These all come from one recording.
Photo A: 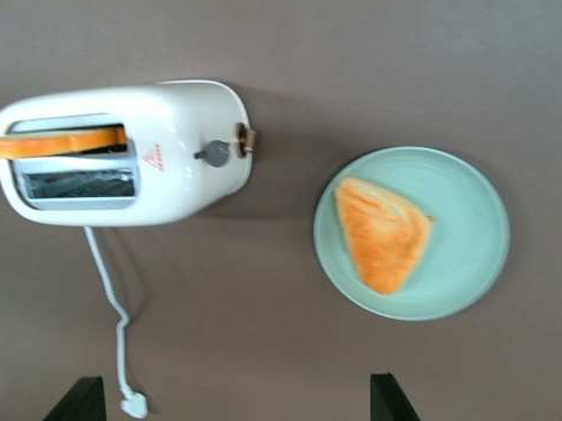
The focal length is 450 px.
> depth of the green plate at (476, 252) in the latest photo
Around 0.484 m
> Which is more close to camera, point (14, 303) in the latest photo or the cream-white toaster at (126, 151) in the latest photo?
The cream-white toaster at (126, 151) in the latest photo
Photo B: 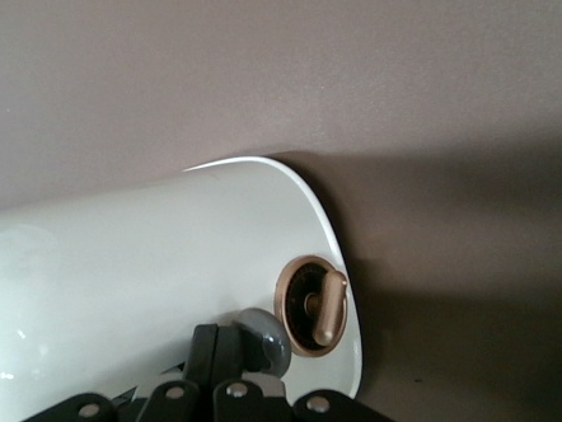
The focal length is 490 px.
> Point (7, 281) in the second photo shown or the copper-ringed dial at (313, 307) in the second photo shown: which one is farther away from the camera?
The copper-ringed dial at (313, 307) in the second photo shown
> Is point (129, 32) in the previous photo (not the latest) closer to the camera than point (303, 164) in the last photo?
No
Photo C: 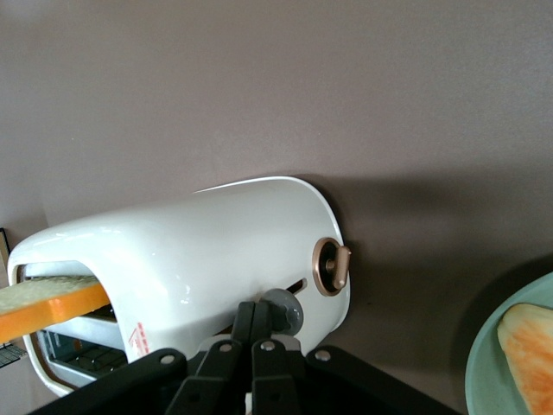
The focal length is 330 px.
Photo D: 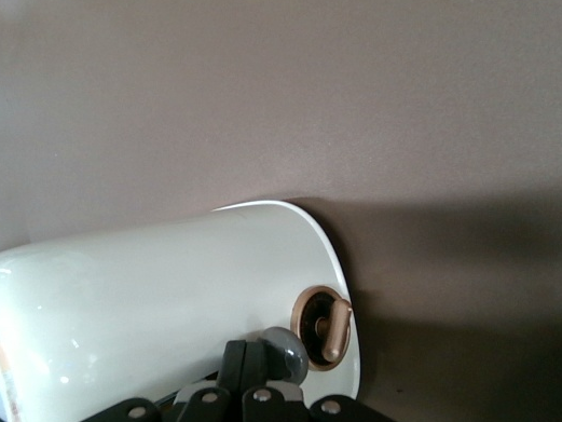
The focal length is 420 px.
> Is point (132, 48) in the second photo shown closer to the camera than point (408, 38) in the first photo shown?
Yes
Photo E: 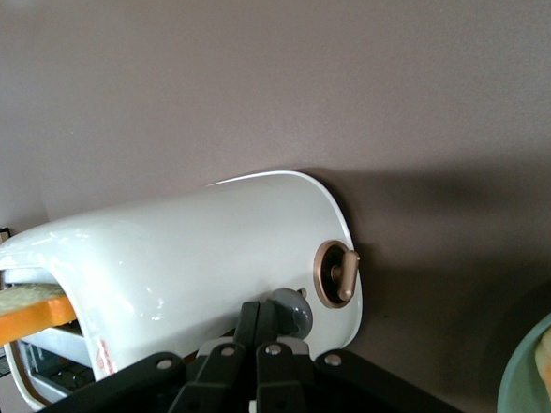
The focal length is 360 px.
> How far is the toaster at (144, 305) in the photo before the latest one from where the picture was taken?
Around 0.147 m
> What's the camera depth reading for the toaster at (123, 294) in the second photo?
Around 0.150 m
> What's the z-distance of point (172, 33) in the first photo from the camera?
Around 0.524 m
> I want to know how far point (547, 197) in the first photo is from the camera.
Around 0.461 m
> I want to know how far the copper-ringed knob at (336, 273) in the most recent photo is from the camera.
Around 0.206 m
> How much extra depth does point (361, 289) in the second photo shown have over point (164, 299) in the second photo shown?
Around 0.079 m
